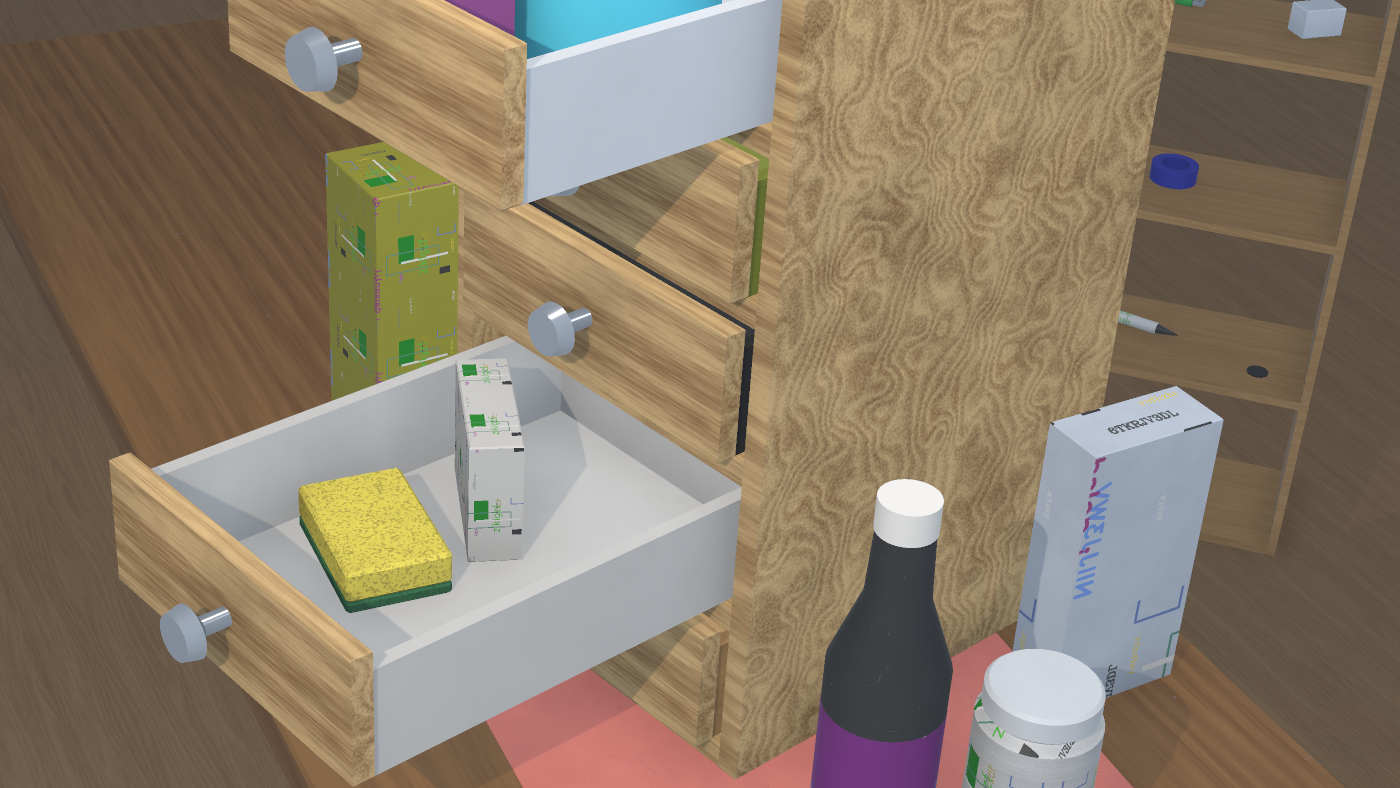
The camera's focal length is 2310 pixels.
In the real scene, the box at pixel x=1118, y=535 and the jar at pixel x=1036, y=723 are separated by 19 centimeters, point to point.
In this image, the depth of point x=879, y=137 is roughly 107 centimeters.
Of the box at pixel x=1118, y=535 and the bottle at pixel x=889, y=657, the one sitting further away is the box.
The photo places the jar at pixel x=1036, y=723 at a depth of 107 centimeters.
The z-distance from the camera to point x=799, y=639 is 120 centimeters.
